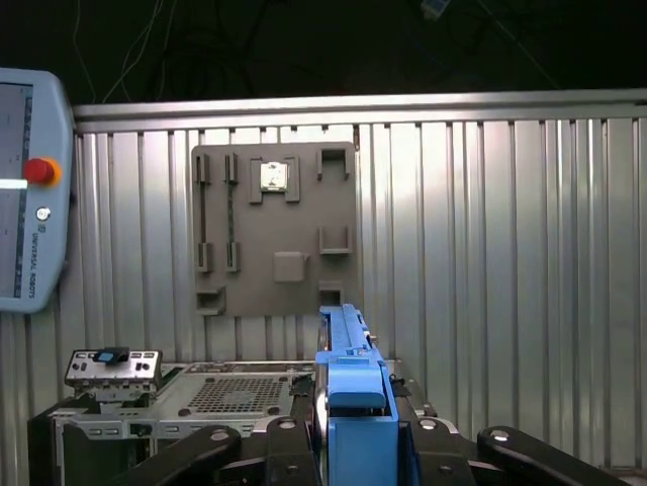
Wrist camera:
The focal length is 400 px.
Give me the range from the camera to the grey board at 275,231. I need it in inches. 19.9 in
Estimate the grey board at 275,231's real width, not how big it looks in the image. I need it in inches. 8.0 in
